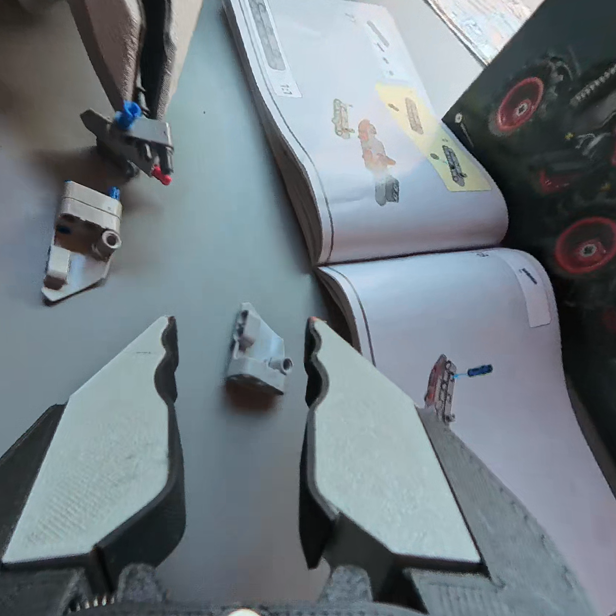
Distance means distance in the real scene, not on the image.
### Point [133, 554] from point [443, 435], distance?
About 0.066 m

### Point [493, 549] from point [547, 239], distance?
About 0.223 m

### Point [511, 378] from point [293, 182], distance?
About 0.151 m

### How far from the camera would you say point [133, 554] is?
About 0.058 m

### What's the distance from my viewpoint to point [511, 378]?
About 0.225 m

### For this image, determine the depth of point [547, 239].
About 0.252 m

